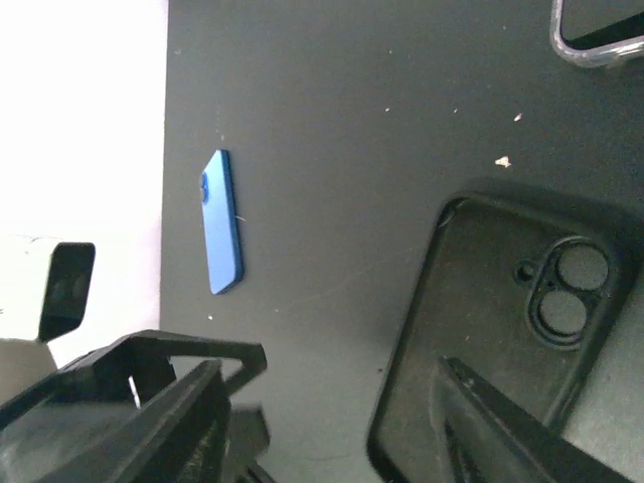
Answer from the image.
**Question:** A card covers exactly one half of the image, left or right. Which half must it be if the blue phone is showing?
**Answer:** right

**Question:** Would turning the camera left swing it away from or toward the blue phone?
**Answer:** toward

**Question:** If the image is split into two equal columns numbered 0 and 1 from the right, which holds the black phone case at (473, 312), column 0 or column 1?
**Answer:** column 0

